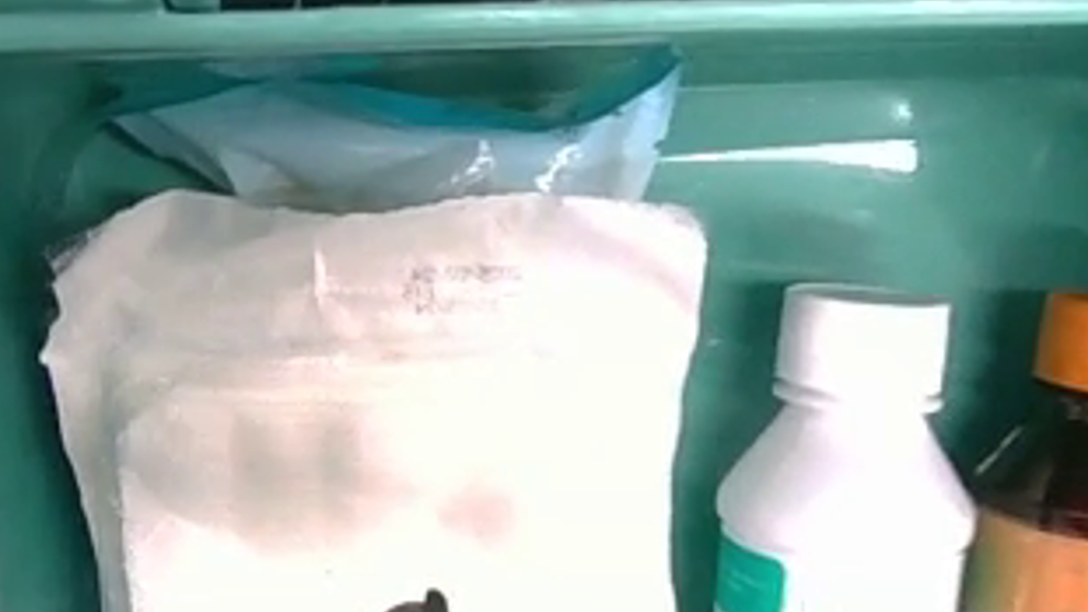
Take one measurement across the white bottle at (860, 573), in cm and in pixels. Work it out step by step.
Actual size ≈ 4.1 cm
Endpoints: (724, 563), (961, 582)
Apparent size = √((961 - 724)² + (582 - 563)²) = 238 px
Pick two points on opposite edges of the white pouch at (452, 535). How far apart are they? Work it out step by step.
Actual size ≈ 8.7 cm
Endpoints: (94, 532), (667, 538)
Apparent size = √((667 - 94)² + (538 - 532)²) = 573 px
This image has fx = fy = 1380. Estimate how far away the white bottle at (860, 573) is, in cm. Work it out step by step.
Depth = focal length · actual size / apparent size = 1380 · 4.1 / 238 = 23.8 cm
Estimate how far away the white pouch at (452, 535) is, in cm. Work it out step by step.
Depth = focal length · actual size / apparent size = 1380 · 8.7 / 573 = 21.0 cm
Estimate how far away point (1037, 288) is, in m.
0.272
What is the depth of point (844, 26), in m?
0.130
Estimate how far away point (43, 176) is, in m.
0.219
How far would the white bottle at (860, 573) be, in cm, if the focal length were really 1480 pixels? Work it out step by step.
Depth = focal length · actual size / apparent size = 1480 · 4.1 / 238 = 25.5 cm
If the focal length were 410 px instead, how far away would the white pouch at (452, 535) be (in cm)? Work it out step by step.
Depth = focal length · actual size / apparent size = 410 · 8.7 / 573 = 6.2 cm
